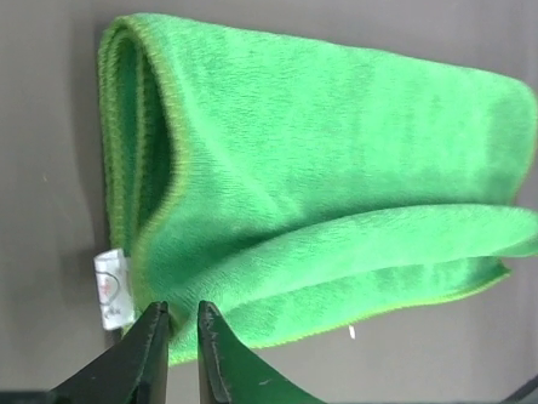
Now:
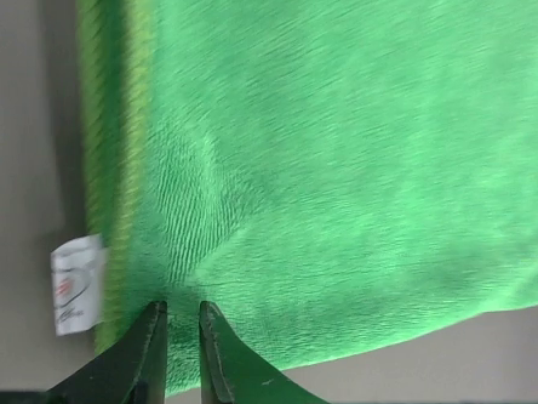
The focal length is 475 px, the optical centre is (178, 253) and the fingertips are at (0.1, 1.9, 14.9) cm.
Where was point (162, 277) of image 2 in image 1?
[175, 281]
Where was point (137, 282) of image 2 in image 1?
[155, 287]
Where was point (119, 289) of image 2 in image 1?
[141, 294]
